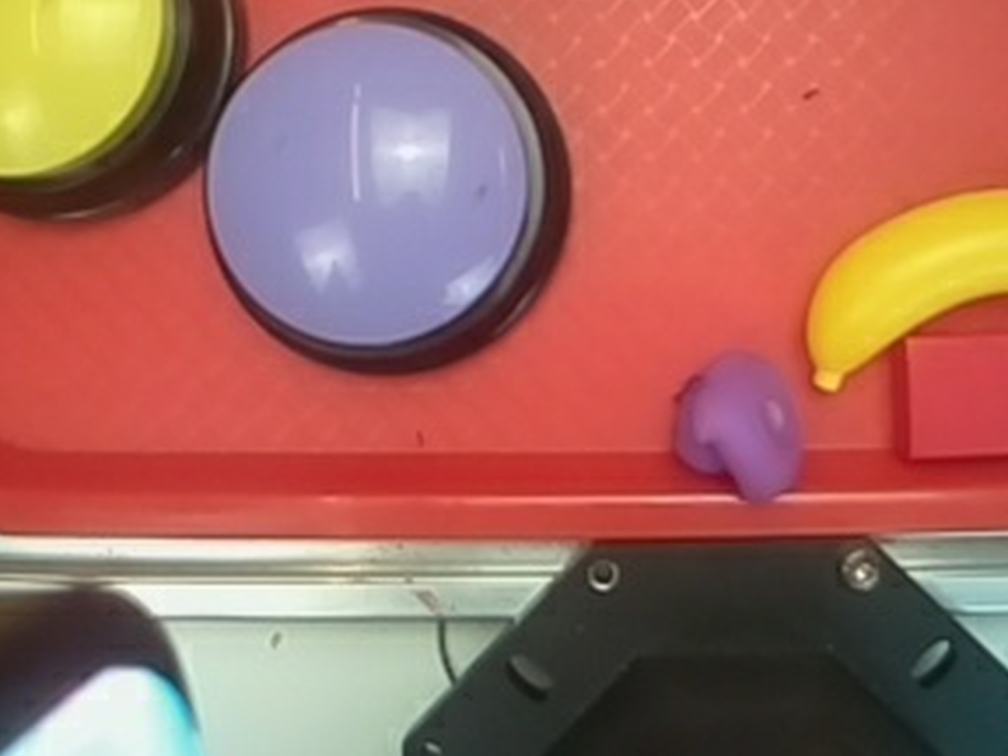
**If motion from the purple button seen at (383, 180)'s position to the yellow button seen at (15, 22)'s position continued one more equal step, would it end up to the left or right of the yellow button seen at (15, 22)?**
Left.

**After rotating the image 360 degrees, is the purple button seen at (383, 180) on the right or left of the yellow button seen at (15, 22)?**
Right.

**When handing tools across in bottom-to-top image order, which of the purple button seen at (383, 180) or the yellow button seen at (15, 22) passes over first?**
The purple button.

